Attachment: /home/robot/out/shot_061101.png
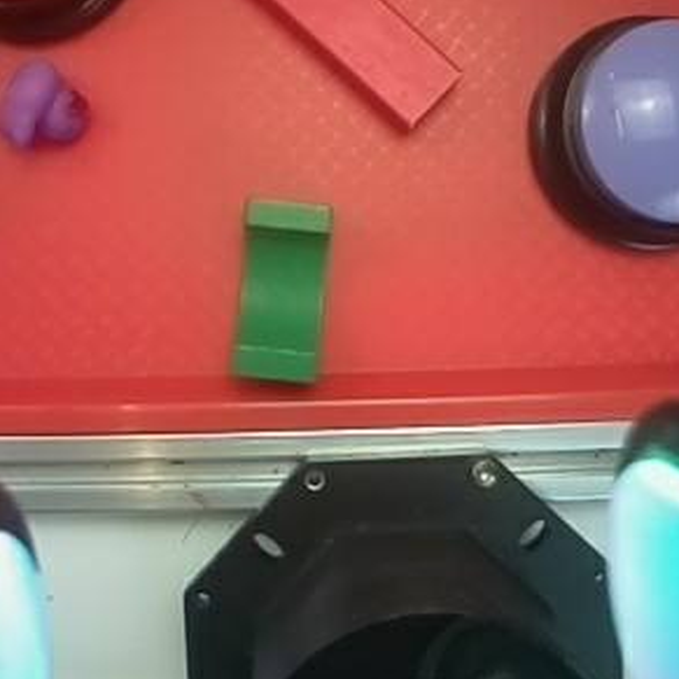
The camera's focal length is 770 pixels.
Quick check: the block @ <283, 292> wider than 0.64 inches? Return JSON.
{"result": true}
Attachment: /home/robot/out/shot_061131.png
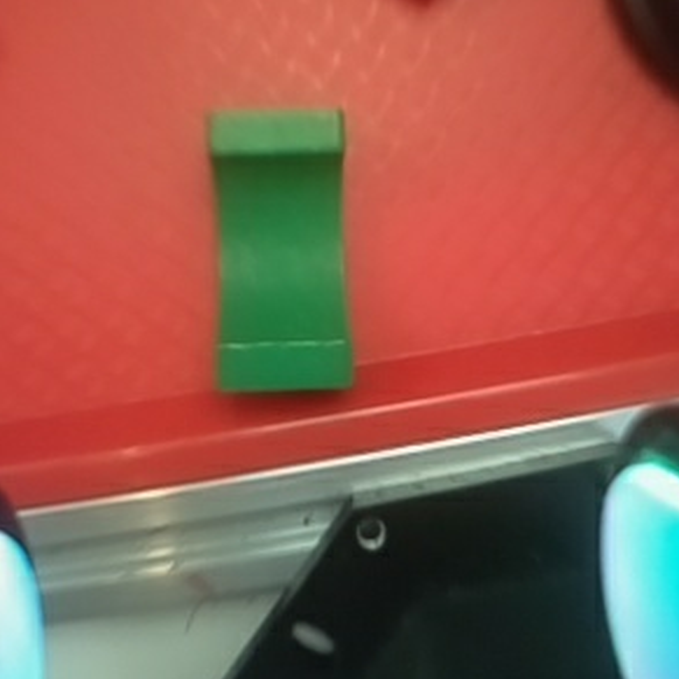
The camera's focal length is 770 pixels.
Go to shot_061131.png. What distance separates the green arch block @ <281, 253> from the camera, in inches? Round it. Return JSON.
{"result_in": 7}
